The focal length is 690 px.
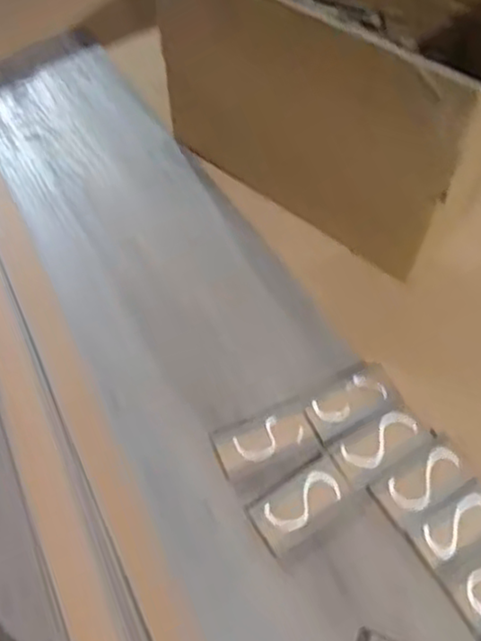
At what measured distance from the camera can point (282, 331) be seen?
28.44 inches

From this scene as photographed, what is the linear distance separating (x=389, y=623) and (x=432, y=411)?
0.170 metres

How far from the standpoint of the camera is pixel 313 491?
1.882 ft

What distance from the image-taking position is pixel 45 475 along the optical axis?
2.390 ft

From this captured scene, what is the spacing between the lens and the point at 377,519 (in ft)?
1.867

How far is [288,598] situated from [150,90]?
591mm

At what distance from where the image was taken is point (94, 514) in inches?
28.19

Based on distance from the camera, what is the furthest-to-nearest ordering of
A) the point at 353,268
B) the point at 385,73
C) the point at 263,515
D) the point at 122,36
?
the point at 122,36 → the point at 353,268 → the point at 263,515 → the point at 385,73

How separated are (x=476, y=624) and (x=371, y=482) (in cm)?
11.4

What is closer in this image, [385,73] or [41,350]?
[385,73]

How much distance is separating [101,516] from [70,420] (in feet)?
0.329

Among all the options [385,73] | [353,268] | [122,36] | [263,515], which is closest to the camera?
[385,73]

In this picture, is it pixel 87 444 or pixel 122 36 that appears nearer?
pixel 87 444

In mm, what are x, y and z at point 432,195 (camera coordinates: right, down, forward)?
(156, -104, 570)

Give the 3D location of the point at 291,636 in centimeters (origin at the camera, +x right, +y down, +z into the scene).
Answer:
(3.5, 23.0, 55.4)

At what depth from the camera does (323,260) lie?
2.375 feet

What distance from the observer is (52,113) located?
0.794 m

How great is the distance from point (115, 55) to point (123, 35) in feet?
0.160

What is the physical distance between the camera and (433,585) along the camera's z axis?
1.802ft

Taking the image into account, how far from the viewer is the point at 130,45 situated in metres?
0.850

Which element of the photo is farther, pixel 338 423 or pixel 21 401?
pixel 21 401

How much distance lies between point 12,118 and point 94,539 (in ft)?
1.552

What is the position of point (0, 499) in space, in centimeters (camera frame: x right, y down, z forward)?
(-24.9, 18.2, 73.0)
